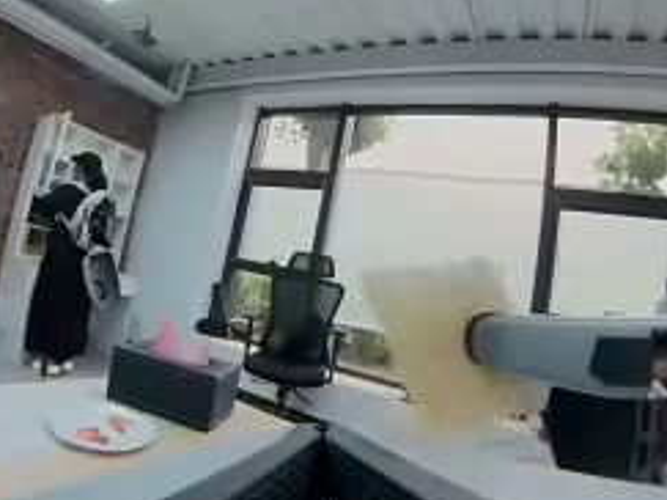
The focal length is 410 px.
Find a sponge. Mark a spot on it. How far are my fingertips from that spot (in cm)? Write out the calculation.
Where the fingertips would meet: pixel (346, 414), depth ≈ 11.0 cm
Sponge: pixel (426, 342), depth ≈ 18.5 cm
Ahead = object depth - fingertip depth = 18.5 - 11.0 = 7.5 cm
Right of the fingertips ≈ 4.2 cm
Down from the fingertips ≈ 0.2 cm
Distance = √(ahead² + right² + down²) = √(7.5² + 4.2² + 0.2²) = 8.6 cm
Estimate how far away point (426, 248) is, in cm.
307.8
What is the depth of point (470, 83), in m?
2.91
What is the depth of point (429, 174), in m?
3.20
